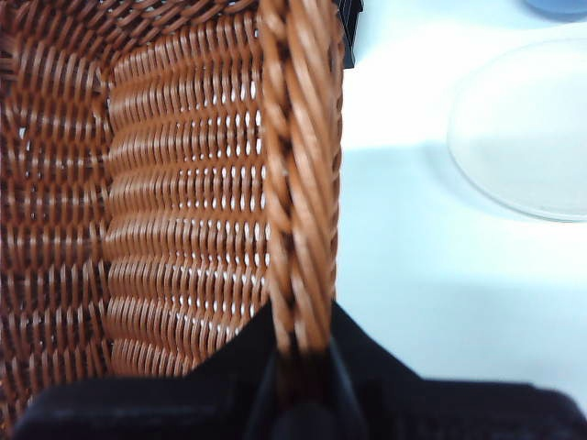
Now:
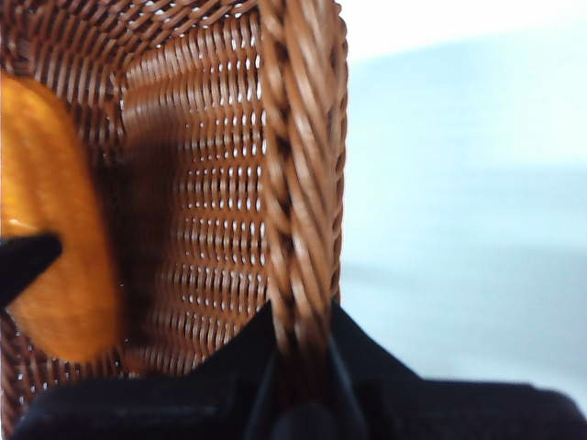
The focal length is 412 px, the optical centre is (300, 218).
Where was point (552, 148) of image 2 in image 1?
[356, 208]
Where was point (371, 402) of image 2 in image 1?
on the gripper
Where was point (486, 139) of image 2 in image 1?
hidden
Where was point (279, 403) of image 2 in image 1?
on the gripper
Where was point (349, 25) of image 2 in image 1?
hidden
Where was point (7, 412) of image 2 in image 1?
out of view
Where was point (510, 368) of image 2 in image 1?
hidden
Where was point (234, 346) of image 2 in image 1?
on the gripper
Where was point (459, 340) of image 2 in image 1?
hidden
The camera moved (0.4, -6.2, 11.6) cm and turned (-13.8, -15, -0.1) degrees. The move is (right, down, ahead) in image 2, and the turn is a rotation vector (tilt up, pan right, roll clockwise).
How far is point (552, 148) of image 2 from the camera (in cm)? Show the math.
Same point in image 1: (356, 208)
Lens distortion: small
Without the rotation = (356, 208) rotated by (13.8, 15, 0.1) degrees = (478, 101)
Shift in x = 478 - 552 = -74 px
Pixels from centre = 478 - 300 = 178 px
Depth = (focal length * move right - pixels from centre * move ahead) / shift = (412 * 0.4 - 178 * 11.6) / (-74) = (164.8 - 2064.8) / (-74) = -1900 / (-74) = 25.7 cm
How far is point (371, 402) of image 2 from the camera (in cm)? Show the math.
Same point in image 1: it moves with the camera, so can't triangulate
Depth by eye ≈ 6.0 cm
